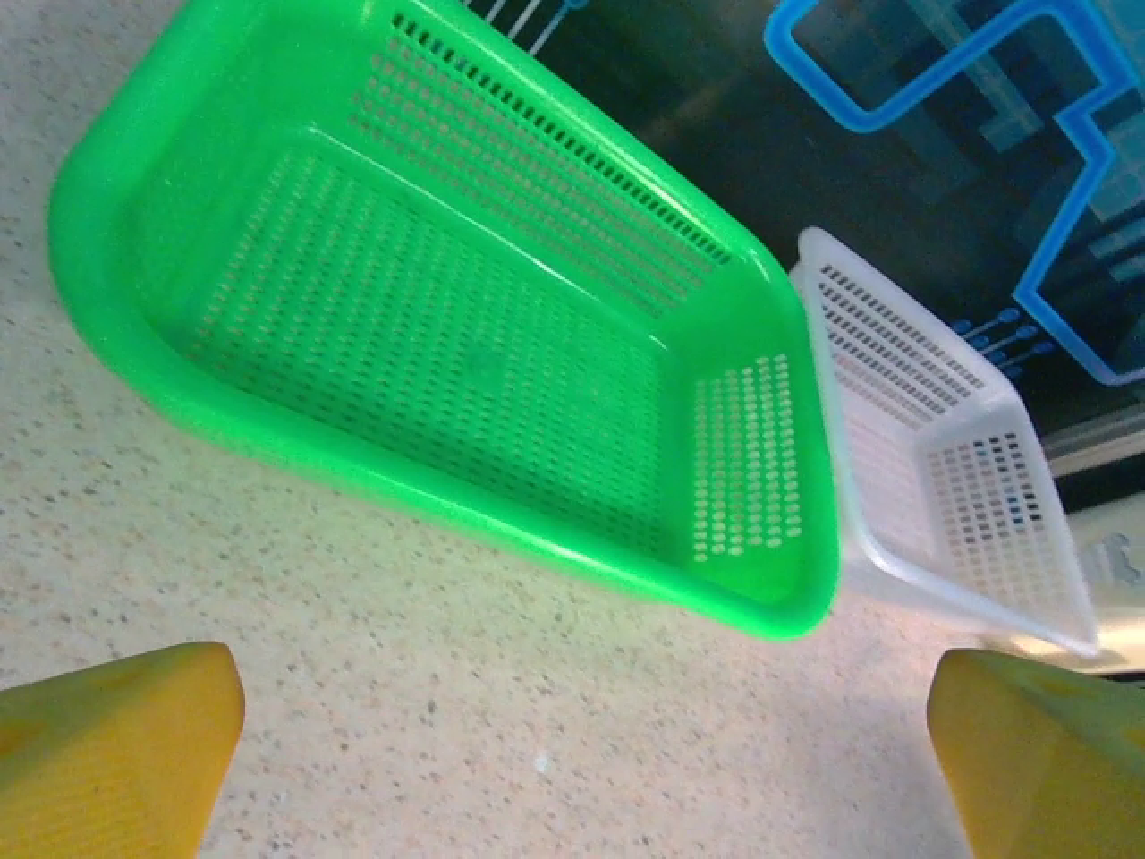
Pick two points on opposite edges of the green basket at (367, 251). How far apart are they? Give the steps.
Physical size ~ 37.1 cm
Opposite edges: (89, 134), (816, 392)
Size in pixels = sqrt((816 - 89)**2 + (392 - 134)**2) = 771 px
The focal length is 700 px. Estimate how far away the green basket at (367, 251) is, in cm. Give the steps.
Distance = focal length * physical size / size in pixels = 700 * 37.1 / 771 = 33.7 cm
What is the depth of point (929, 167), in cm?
55.6
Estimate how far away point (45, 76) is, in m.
0.306
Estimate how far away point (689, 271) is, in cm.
46.8
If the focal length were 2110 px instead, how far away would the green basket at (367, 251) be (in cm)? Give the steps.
Distance = focal length * physical size / size in pixels = 2110 * 37.1 / 771 = 101.5 cm
